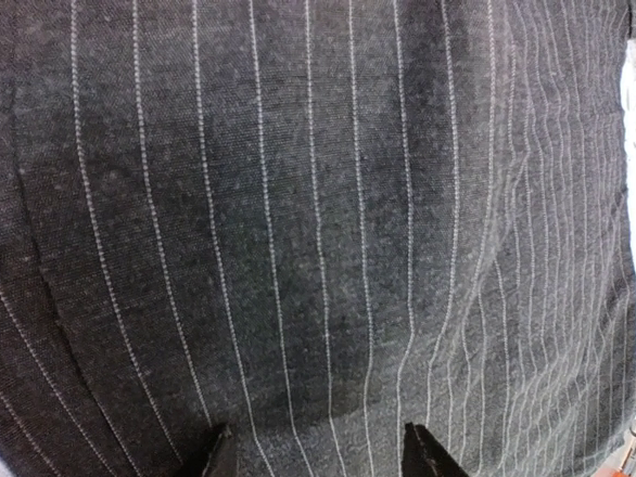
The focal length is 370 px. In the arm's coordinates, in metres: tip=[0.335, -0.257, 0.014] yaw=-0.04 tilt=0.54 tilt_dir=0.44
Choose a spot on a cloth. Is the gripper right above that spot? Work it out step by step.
Cloth: at (316, 227)
Going straight down, the gripper lands at: (311, 431)
Offset right in the image: about 0.000 m
Offset up in the image: about 0.059 m
Image right, in the arm's axes = (cos(yaw), sin(yaw)) = (cos(-0.04), sin(-0.04)) = (0.999, -0.040)
Image up, in the arm's axes = (-sin(yaw), cos(yaw)) = (0.040, 0.999)
Move = offset right * image right + offset up * image up = 0.000 * (0.999, -0.040) + 0.059 * (0.040, 0.999) = (0.002, 0.059) m
Goal = tip + move = (0.335, -0.257) + (0.002, 0.059) = (0.337, -0.198) m
Distance to move = sqrt(0.002^2 + 0.059^2) = 0.059 m
Lined up (within 0.02 m)? 0.059 >= 0.02, so no
